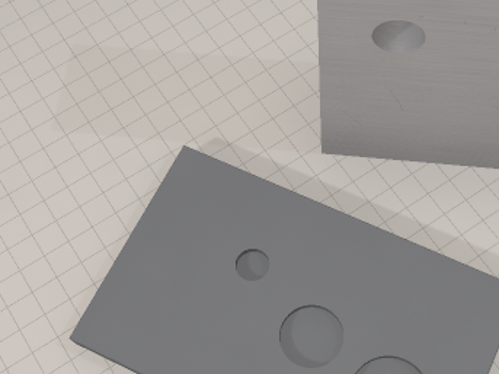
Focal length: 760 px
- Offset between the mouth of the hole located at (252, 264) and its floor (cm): 0.4cm
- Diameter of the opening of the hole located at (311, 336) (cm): 2.5cm
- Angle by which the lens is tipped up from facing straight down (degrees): 26 deg
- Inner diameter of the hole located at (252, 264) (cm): 1.4cm
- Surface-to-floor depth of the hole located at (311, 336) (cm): 0.3cm
